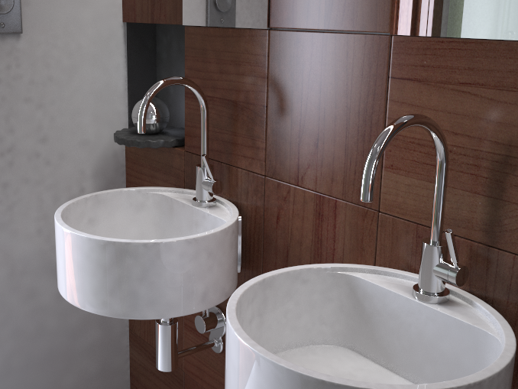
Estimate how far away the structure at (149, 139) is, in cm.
187.5
